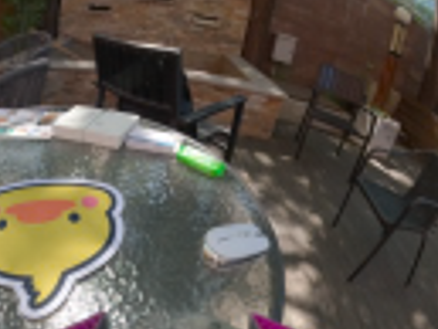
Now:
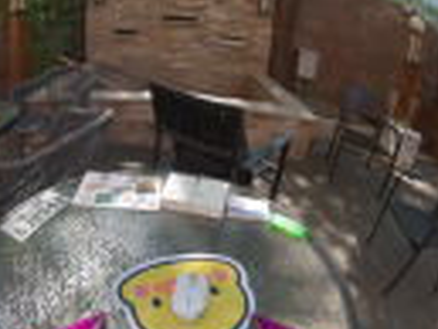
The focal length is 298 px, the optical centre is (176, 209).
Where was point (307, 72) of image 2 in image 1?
[283, 56]
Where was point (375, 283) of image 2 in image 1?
[340, 267]
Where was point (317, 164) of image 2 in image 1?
[284, 144]
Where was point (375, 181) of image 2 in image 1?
[346, 164]
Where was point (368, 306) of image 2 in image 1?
[331, 292]
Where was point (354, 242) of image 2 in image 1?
[319, 223]
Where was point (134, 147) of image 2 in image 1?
hidden
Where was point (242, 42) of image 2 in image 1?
[218, 22]
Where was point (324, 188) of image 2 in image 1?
[289, 166]
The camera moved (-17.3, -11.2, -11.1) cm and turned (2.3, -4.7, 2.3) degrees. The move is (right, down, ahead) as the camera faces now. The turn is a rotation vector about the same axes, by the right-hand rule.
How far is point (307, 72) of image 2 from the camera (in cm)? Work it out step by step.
Same point in image 1: (283, 56)
Lens distortion: too large to triangulate
Depth by eye ≈ 384.6 cm
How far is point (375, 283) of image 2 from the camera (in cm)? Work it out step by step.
Same point in image 1: (340, 267)
Lens distortion: too large to triangulate
Depth by eye ≈ 146.9 cm
